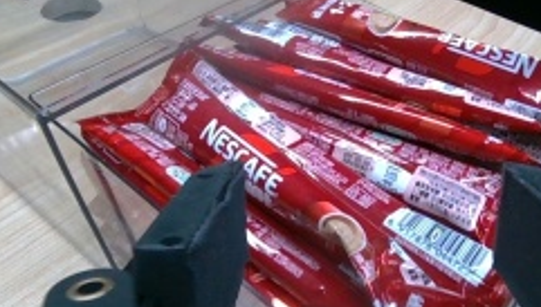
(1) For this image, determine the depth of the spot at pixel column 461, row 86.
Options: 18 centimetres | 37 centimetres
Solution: 18 centimetres
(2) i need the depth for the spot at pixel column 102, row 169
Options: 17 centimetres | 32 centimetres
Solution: 17 centimetres
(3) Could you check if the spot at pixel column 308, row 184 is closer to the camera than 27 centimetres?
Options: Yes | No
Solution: Yes
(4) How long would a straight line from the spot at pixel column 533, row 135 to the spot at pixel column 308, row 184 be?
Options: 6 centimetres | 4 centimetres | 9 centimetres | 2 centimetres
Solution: 9 centimetres
